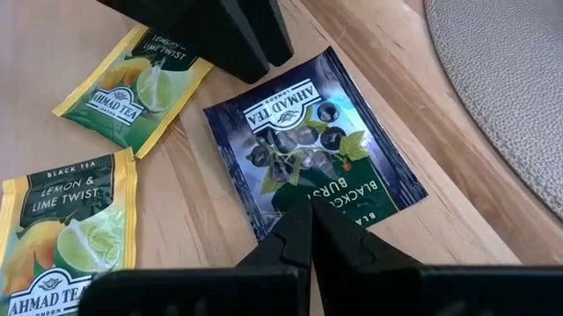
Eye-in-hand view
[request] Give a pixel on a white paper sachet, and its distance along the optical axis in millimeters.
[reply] not in this picture
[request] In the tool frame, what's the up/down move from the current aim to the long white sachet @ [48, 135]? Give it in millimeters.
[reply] can't see any long white sachet
[request] To get the tool pointing straight at the blue sachet @ [310, 151], which way do I go and by how much? Give it in millimeters.
[reply] 2 left and 24 up
